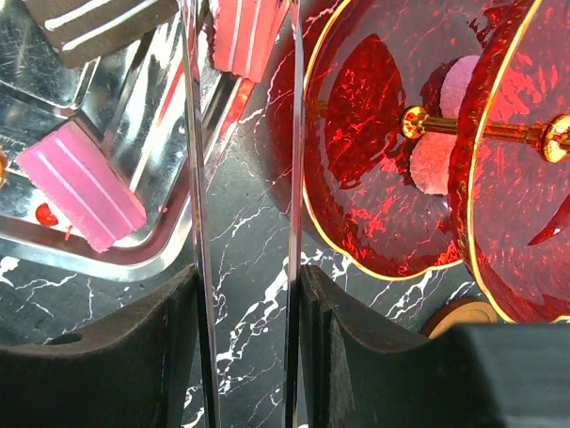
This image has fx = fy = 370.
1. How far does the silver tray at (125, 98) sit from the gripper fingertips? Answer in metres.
0.137
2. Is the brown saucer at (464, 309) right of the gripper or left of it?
right
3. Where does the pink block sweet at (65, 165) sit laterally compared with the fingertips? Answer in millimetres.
96 left
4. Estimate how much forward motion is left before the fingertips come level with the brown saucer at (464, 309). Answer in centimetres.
9.7
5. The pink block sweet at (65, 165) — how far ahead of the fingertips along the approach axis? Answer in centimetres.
6.6
